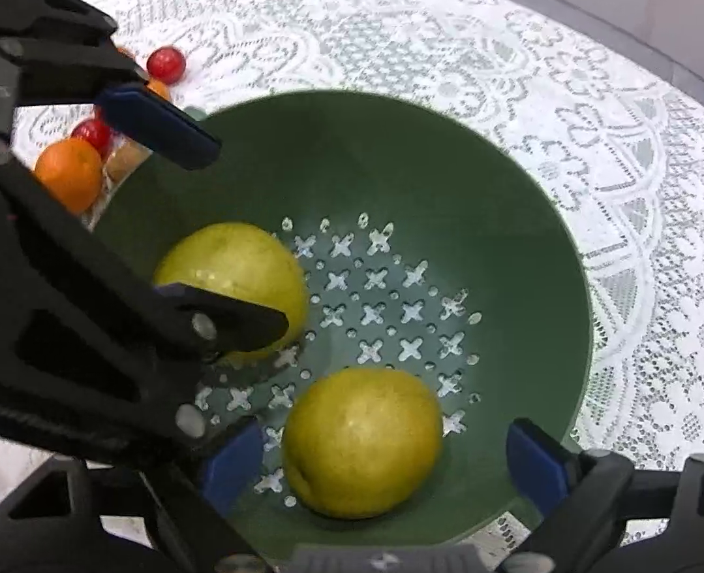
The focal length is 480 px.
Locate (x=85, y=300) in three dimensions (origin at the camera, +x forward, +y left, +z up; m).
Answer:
(0.094, 0.057, -0.002)

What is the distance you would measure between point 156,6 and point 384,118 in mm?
331

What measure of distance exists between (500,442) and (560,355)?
4.2 centimetres

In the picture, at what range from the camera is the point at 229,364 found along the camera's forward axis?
0.237m

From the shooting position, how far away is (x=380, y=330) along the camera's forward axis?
9.85 inches

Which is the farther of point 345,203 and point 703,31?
point 703,31

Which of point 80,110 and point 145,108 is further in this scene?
point 80,110

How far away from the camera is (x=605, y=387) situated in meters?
0.241

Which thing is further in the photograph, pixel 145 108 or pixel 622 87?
pixel 622 87

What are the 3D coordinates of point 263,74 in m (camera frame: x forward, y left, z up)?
(0.340, 0.068, 0.159)

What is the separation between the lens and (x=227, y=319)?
135 millimetres

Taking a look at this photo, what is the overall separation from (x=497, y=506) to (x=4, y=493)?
247 millimetres

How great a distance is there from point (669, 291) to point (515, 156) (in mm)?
139

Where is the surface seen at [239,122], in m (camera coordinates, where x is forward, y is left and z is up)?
(0.213, 0.052, 0.075)

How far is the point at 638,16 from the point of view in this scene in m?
1.105

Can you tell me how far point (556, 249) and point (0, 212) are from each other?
0.189 metres

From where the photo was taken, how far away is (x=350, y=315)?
0.253m

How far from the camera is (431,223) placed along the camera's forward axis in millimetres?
250

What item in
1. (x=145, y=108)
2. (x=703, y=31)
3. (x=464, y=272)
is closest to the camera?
(x=145, y=108)

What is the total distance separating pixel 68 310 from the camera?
0.251 feet

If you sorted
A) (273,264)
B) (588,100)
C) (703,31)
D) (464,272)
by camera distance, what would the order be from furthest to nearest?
1. (703,31)
2. (588,100)
3. (464,272)
4. (273,264)

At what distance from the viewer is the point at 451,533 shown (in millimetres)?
128

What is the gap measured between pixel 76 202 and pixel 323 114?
0.156 m
